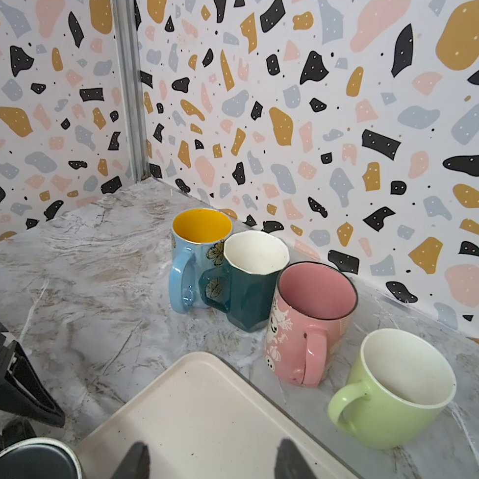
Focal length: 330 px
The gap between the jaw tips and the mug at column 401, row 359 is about 0.318 m.
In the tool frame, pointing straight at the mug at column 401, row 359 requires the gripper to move down.
